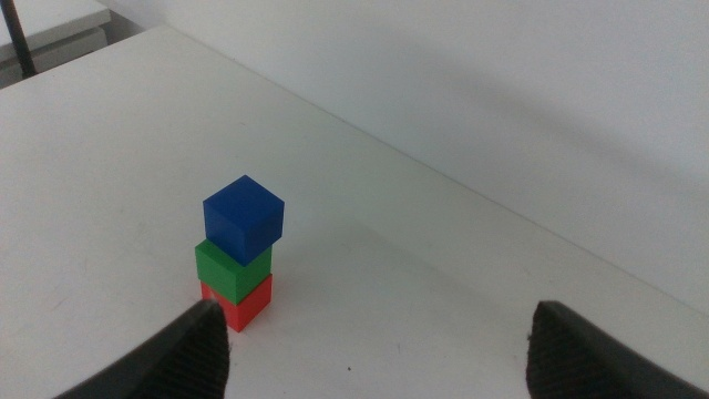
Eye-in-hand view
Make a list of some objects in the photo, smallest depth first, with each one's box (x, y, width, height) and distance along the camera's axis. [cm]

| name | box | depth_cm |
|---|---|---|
| blue cube | [203, 175, 82, 91] | 43.2 |
| green cube | [195, 239, 76, 66] | 45.5 |
| red cube | [201, 274, 72, 58] | 49.4 |

